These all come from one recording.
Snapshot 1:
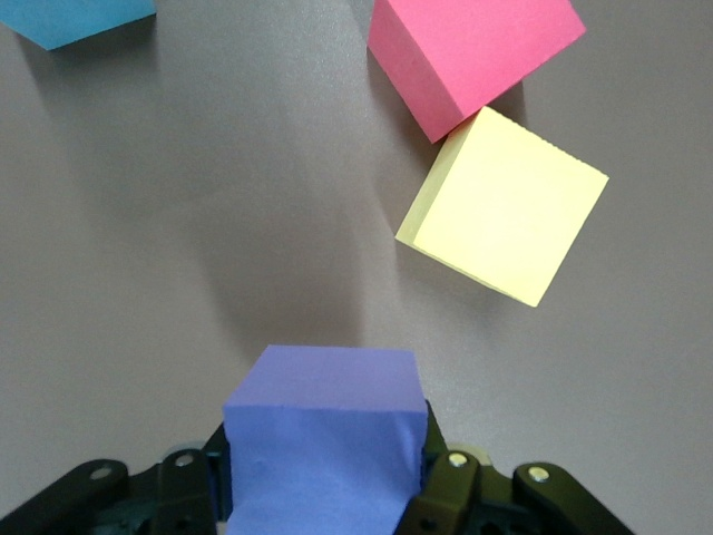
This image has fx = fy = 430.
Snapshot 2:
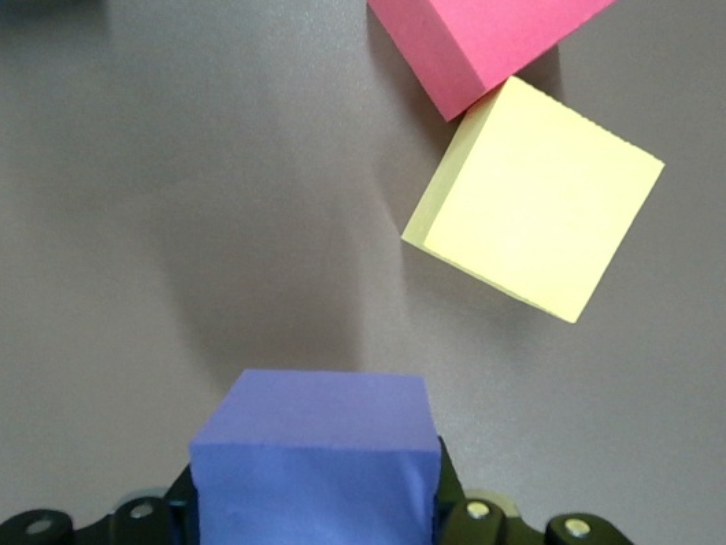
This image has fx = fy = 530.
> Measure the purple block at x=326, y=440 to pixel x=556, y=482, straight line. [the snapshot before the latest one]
About 6.0 cm
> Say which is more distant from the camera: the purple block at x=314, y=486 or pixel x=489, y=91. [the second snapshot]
Pixel x=489, y=91
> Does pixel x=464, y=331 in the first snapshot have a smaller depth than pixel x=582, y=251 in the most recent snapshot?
No
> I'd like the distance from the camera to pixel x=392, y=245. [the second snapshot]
About 23.6 cm
